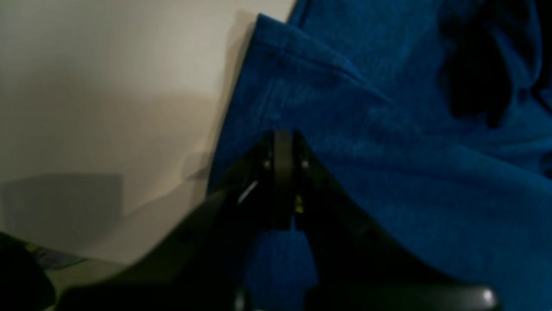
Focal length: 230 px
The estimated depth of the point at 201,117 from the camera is 11.4 centimetres.
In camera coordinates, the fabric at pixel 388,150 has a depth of 14.1 centimetres.
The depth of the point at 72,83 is 10.4 centimetres.
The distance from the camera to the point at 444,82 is 14.9 centimetres.
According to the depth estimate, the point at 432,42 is 14.6 centimetres from the camera.
